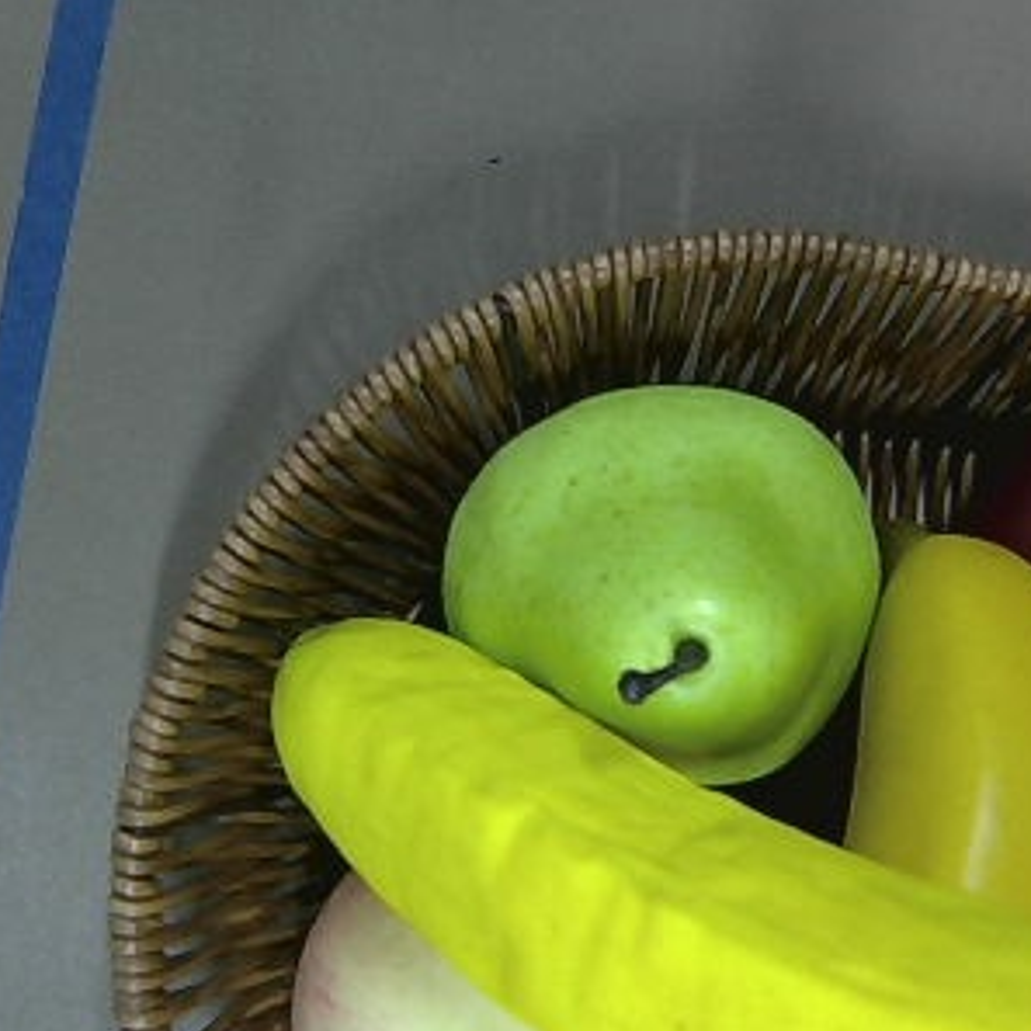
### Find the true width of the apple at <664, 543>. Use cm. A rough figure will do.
I'd estimate 7 cm.

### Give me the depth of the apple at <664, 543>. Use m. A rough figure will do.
0.25 m from the camera.

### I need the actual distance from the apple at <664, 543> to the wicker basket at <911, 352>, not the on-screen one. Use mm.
~83 mm

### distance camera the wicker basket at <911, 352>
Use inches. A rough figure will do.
It's 12 in away.

